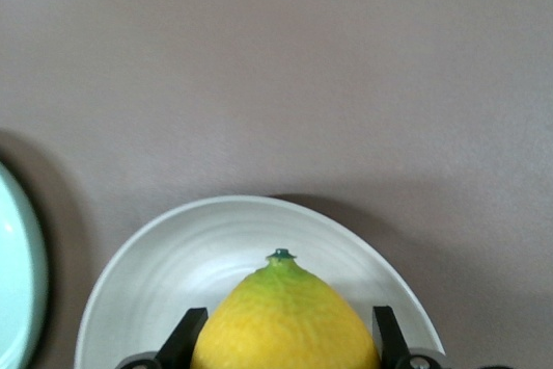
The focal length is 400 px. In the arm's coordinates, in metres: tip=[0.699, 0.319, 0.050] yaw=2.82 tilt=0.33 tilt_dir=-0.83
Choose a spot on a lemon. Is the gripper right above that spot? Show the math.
Lemon: at (285, 352)
Going straight down, the gripper lands at: (290, 321)
Error right in the picture ≈ 0.021 m
Error up in the picture ≈ 0.013 m (as if seen from straight overhead; perspective puts the point's pixel below the landing spot)
Picture right, in the arm's axes = (cos(yaw), sin(yaw)) = (cos(2.82), sin(2.82)) = (-0.949, 0.316)
Picture up, in the arm's axes = (-sin(yaw), cos(yaw)) = (-0.316, -0.949)
Move = error right · picture right + error up · picture up = 0.021 · (-0.949, 0.316) + 0.013 · (-0.316, -0.949) = (-0.024, -0.006) m
Goal = tip + move = (0.699, 0.319) + (-0.024, -0.006) = (0.675, 0.313) m
Distance to move = √((-0.024)² + (-0.006)²) = 0.025 m
Lined up (within 0.02 m)? 0.025 ≥ 0.02, so no
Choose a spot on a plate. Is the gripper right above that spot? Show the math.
Plate: at (186, 259)
Going straight down, the gripper lands at: (290, 321)
Error right in the picture ≈ -0.073 m
Error up in the picture ≈ 0.018 m
Picture right, in the arm's axes = (cos(yaw), sin(yaw)) = (cos(2.82), sin(2.82)) = (-0.949, 0.316)
Picture up, in the arm's axes = (-sin(yaw), cos(yaw)) = (-0.316, -0.949)
Move = error right · picture right + error up · picture up = -0.073 · (-0.949, 0.316) + 0.018 · (-0.316, -0.949) = (0.064, -0.040) m
Goal = tip + move = (0.699, 0.319) + (0.064, -0.040) = (0.763, 0.279) m
Distance to move = √(0.064² + (-0.040)²) = 0.075 m
Lined up (within 0.02 m)? 0.075 ≥ 0.02, so no
